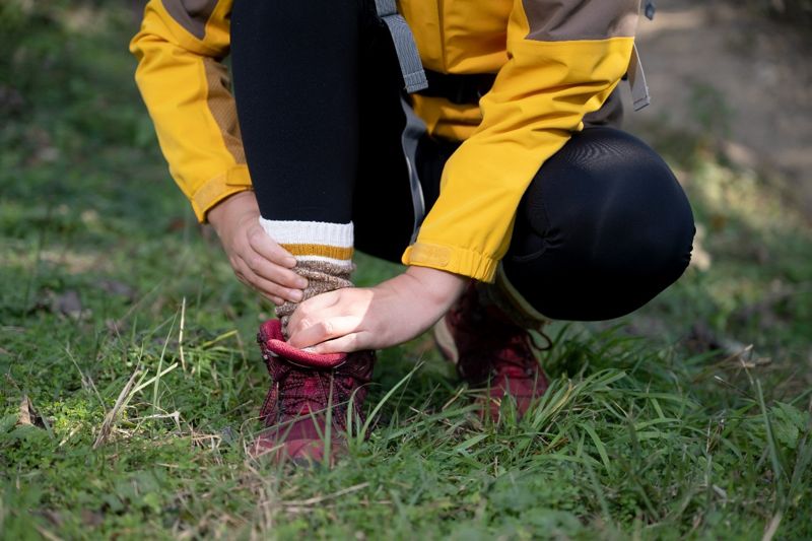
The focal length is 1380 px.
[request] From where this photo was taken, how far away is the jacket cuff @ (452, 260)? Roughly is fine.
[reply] 1.4 meters
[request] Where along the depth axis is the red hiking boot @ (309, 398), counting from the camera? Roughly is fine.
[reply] 1.4 meters
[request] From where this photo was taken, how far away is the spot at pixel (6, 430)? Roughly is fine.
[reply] 1.4 meters
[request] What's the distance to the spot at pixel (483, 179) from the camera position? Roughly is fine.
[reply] 1.4 meters
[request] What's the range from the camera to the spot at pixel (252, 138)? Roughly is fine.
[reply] 1.5 meters
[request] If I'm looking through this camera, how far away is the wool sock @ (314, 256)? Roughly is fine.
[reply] 1.4 meters
